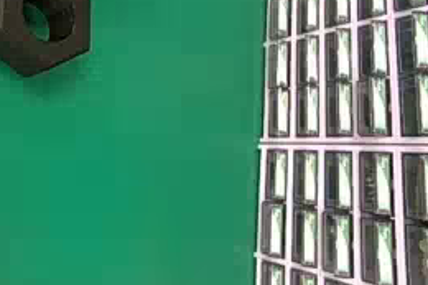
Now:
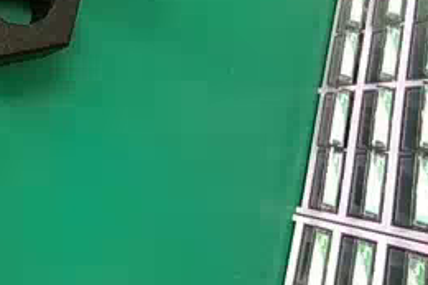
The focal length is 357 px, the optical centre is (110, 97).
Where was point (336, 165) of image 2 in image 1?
[284, 101]
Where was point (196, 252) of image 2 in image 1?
[193, 184]
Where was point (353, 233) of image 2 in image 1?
[301, 148]
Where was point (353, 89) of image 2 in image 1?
[289, 40]
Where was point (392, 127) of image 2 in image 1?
[319, 65]
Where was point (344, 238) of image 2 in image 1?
[296, 153]
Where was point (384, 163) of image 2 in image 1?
[316, 93]
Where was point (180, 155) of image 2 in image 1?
[170, 114]
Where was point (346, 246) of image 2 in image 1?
[298, 159]
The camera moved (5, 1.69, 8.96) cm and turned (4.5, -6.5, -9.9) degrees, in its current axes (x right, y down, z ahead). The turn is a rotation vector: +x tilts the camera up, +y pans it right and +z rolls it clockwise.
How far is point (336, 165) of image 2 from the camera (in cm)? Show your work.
In image 1: (284, 101)
Lens distortion: small
Without the rotation = (284, 101) rotated by (-4.5, 6.5, 9.9) degrees = (333, 166)
Shift in x = 333 - 336 = -3 px, too small to triangulate
Depth by eye ~ 41.6 cm
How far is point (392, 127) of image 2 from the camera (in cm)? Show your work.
In image 1: (319, 65)
Lens distortion: too large to triangulate
Depth by eye ~ 38.5 cm
